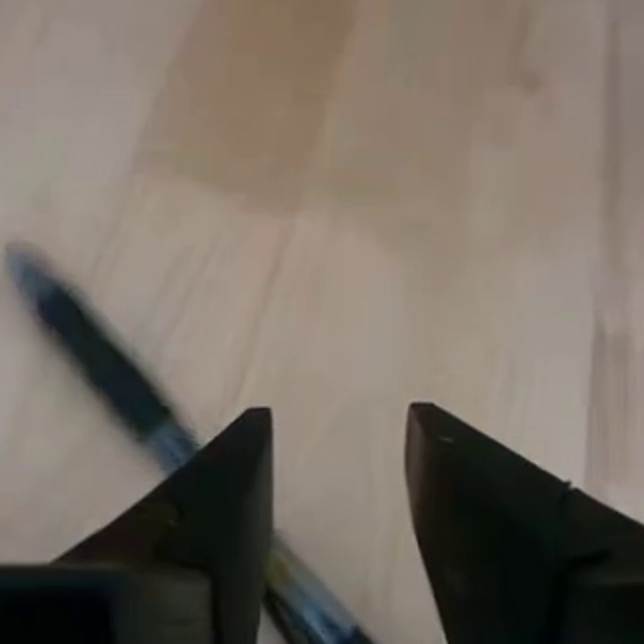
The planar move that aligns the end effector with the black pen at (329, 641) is 3mm right and 56mm down.
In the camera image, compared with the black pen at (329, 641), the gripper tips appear higher.
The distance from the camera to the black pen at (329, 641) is 139mm.
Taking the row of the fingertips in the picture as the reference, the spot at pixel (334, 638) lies below it.
